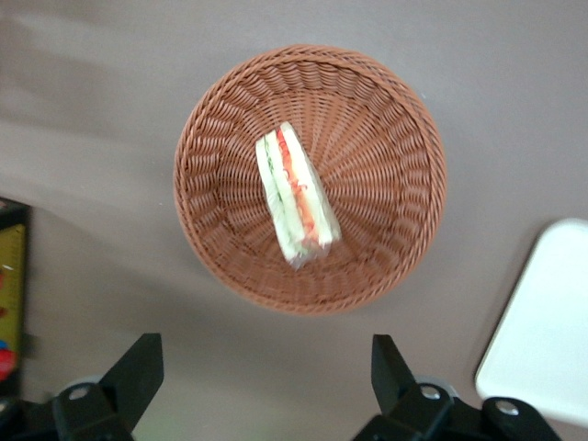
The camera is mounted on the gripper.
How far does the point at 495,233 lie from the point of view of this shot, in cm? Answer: 43.6cm
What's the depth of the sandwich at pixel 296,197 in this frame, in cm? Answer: 33.9cm
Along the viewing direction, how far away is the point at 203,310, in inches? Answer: 19.5in
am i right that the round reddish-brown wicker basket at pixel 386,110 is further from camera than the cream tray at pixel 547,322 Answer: No
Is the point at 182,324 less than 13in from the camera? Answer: No
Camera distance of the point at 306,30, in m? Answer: 0.389m
